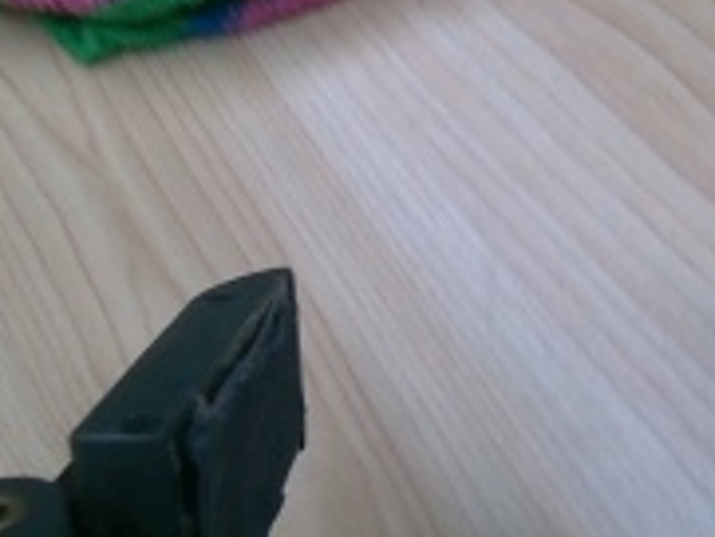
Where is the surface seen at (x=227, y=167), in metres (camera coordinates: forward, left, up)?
(0.171, 0.024, 0.019)

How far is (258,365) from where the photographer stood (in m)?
0.083

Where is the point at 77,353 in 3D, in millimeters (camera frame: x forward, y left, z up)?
(154, 46, -14)

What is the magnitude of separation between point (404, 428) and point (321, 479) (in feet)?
0.053

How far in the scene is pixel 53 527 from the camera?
6.6 cm

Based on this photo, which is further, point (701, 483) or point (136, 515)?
point (701, 483)

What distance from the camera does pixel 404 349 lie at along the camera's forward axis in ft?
0.506

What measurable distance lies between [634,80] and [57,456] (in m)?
0.134

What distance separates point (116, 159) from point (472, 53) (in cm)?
7.6

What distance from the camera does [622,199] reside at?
16.8cm

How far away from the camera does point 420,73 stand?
0.182 meters

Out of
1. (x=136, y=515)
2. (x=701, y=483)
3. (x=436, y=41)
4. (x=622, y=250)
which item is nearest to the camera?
(x=136, y=515)

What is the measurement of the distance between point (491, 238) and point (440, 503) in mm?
51

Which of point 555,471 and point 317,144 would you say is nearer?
point 555,471

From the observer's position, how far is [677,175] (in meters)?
0.170

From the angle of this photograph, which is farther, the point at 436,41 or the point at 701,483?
the point at 436,41

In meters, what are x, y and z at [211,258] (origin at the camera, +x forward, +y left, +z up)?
(0.162, 0.026, 0.002)

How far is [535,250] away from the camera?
0.533ft

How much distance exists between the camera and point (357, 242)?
0.164 meters

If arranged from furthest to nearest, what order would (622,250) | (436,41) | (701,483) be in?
(436,41)
(622,250)
(701,483)

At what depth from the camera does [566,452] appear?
14.5 cm
